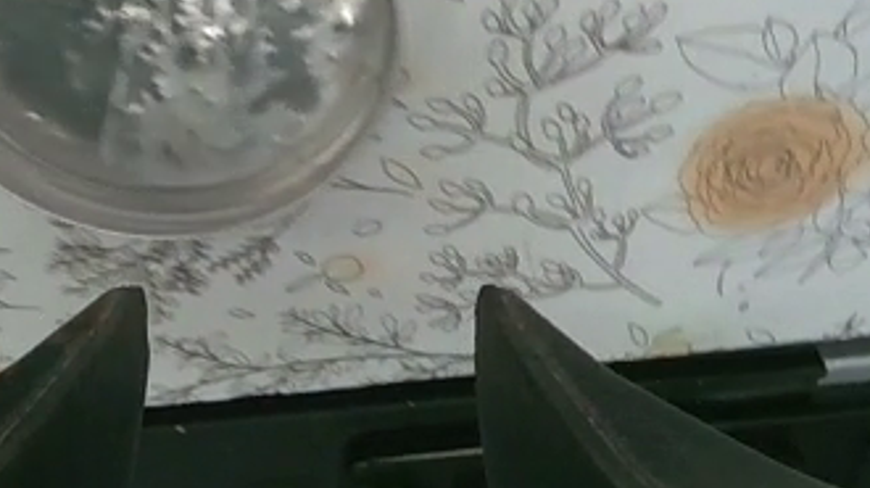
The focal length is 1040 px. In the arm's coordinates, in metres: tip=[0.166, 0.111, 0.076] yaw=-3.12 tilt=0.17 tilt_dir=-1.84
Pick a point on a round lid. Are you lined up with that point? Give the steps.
Round lid: at (151, 19)
Spot straight below the gripper: (298, 58)
Error right in the image ≈ -0.027 m
Error up in the image ≈ 0.011 m
Image right, in the arm's axes = (cos(yaw), sin(yaw)) = (cos(-3.12), sin(-3.12)) = (-1.000, -0.022)
Image up, in the arm's axes = (-sin(yaw), cos(yaw)) = (0.022, -1.000)
Move = error right * image right + error up * image up = -0.027 * (-1.000, -0.022) + 0.011 * (0.022, -1.000) = (0.027, -0.010) m
Goal = tip + move = (0.166, 0.111) + (0.027, -0.010) = (0.193, 0.101) m
Length of the move = sqrt(0.027^2 + (-0.010)^2) = 0.029 m
Lined up (within 0.02 m)? 0.029 >= 0.02, so no
